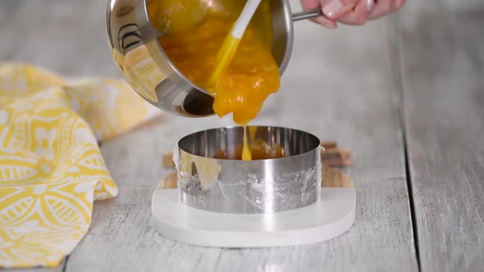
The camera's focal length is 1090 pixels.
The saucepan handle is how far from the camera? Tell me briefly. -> 4.4ft or so.
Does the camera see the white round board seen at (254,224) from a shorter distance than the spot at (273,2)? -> yes
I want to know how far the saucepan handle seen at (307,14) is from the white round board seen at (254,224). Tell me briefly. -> My estimate is 1.1ft.
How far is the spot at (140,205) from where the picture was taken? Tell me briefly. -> Somewhere near 4.1ft.
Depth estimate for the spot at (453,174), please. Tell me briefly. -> It's 4.4ft away.
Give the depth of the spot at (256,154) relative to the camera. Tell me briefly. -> Close to 4.4ft.
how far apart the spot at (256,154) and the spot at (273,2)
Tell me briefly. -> About 0.6ft apart.
